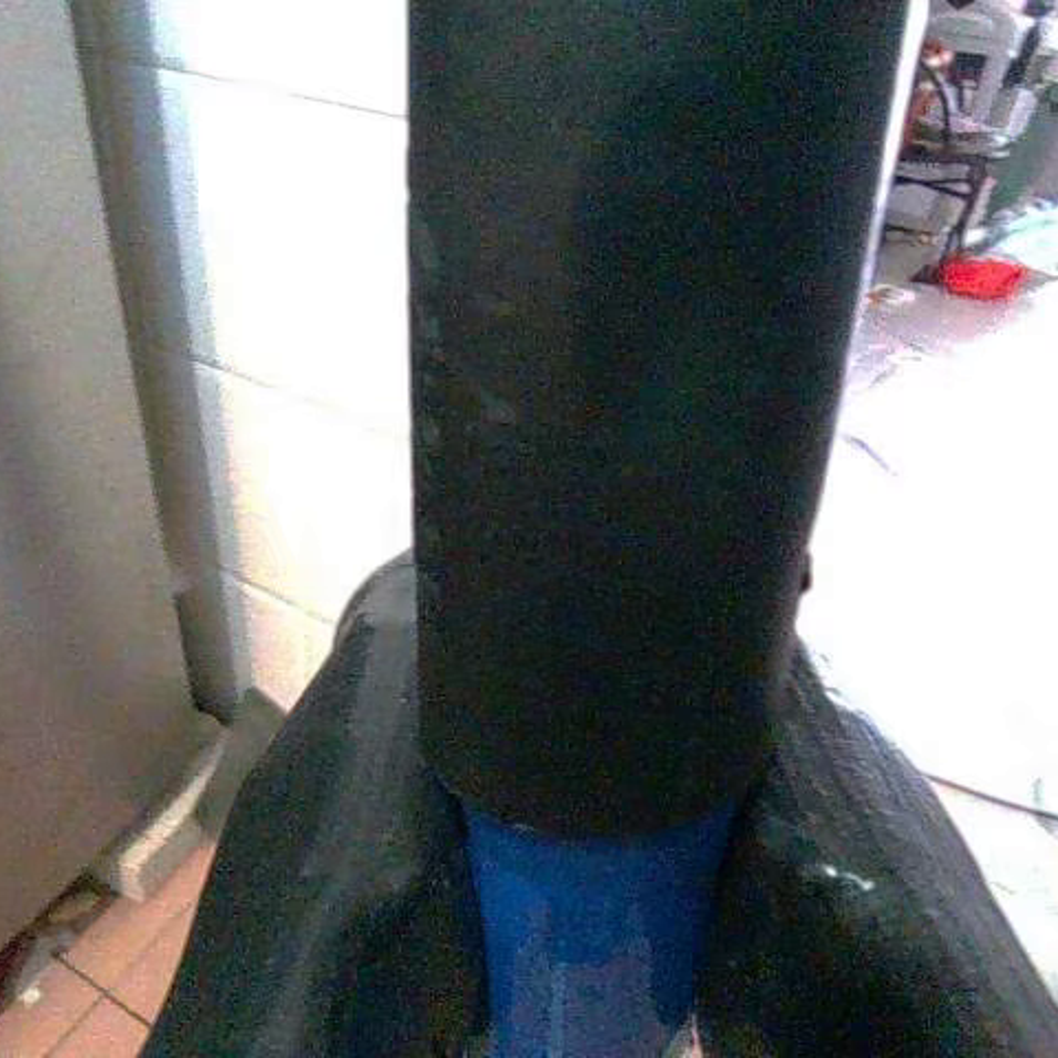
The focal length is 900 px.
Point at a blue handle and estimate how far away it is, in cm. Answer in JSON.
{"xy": [589, 929], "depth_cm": 6.4}
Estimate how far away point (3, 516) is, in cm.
61.6
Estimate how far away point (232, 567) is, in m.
0.904
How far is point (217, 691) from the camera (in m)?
1.016
